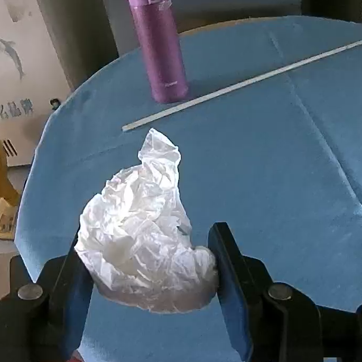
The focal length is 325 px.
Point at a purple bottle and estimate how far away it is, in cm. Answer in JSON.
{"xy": [158, 38], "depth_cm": 48.2}
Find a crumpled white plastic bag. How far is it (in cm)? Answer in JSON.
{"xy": [145, 234], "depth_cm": 9.4}
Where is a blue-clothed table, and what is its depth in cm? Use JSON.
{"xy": [335, 154], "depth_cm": 37.8}
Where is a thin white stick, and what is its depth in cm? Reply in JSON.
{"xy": [244, 83], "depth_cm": 55.1}
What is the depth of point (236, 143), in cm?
43.8
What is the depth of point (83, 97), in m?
0.634
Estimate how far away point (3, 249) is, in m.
1.137
